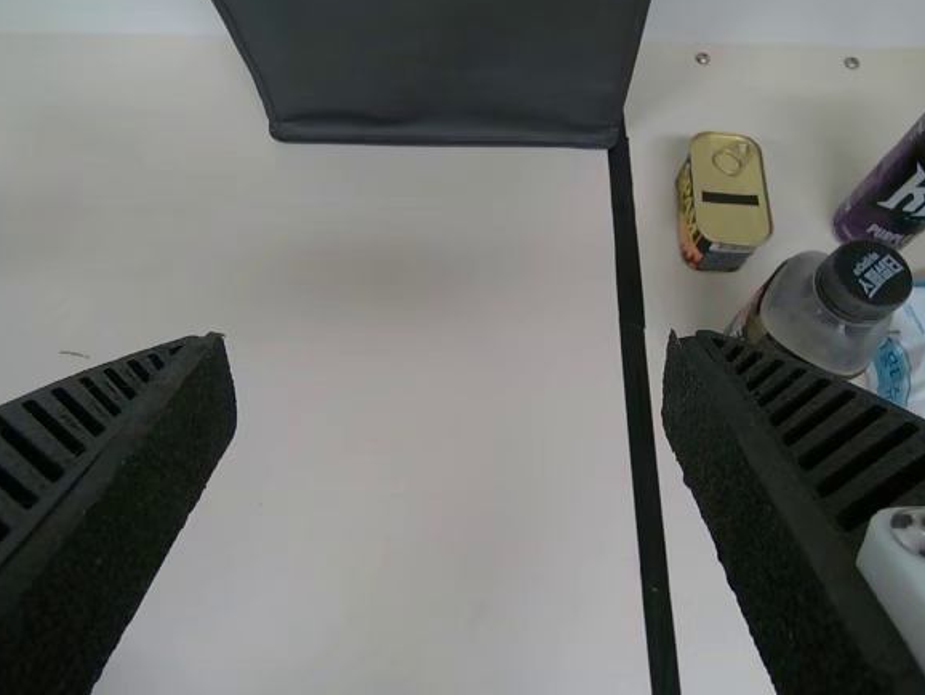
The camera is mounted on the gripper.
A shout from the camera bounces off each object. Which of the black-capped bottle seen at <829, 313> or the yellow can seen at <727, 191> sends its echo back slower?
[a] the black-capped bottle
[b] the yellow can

[b]

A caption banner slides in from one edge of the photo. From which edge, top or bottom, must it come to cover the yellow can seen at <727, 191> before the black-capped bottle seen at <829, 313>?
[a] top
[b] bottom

[a]

